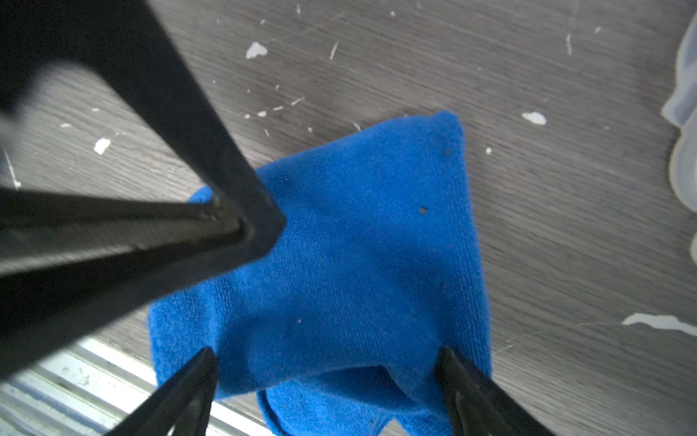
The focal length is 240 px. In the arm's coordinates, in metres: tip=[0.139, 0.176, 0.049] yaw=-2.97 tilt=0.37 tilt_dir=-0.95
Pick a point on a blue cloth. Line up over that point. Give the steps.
Blue cloth: at (325, 326)
Where the gripper would land: (339, 359)
Error right in the picture ≈ -0.004 m
Error up in the picture ≈ 0.016 m
Picture right, in the arm's axes = (cos(yaw), sin(yaw)) = (cos(-2.97), sin(-2.97)) = (-0.985, -0.171)
Picture up, in the arm's axes = (-sin(yaw), cos(yaw)) = (0.171, -0.985)
Move = error right * picture right + error up * picture up = -0.004 * (-0.985, -0.171) + 0.016 * (0.171, -0.985) = (0.007, -0.015) m
Target = tip + move = (0.139, 0.176) + (0.007, -0.015) = (0.146, 0.161) m
Distance to move = sqrt(0.007^2 + (-0.015)^2) = 0.017 m
Lined up before moving (within 0.02 m)? 0.017 < 0.02, so yes
